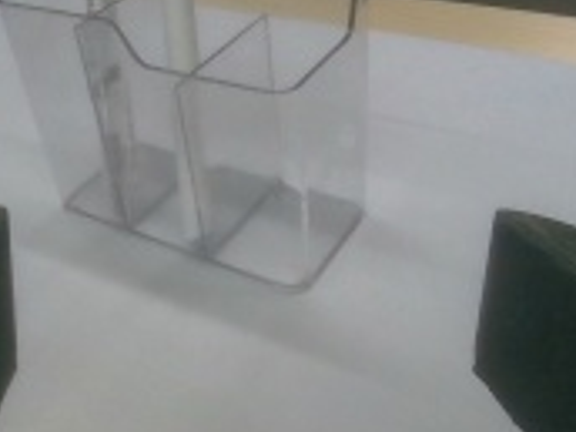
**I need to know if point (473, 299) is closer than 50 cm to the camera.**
yes

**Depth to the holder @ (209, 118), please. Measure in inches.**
9.5 in

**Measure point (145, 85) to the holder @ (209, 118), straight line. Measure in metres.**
0.026 m

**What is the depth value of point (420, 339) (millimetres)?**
257 mm

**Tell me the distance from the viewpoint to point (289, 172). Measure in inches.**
9.4 in

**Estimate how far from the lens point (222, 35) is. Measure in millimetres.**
287 mm

